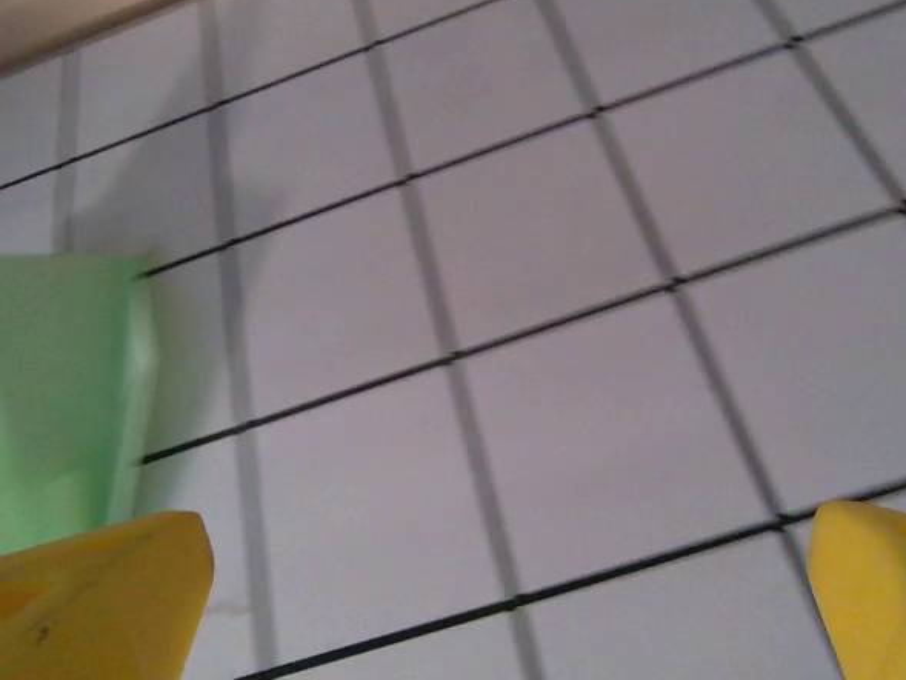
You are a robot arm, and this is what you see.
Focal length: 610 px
What's the forward offset of the thin pale green paper sheet at (77, 325) from the fingertips along the tool axis? (in cm) Roughly is fine.
=> 20 cm ahead.
Which way is the thin pale green paper sheet at (77, 325), left or right of the gripper jaws?
=> Left.
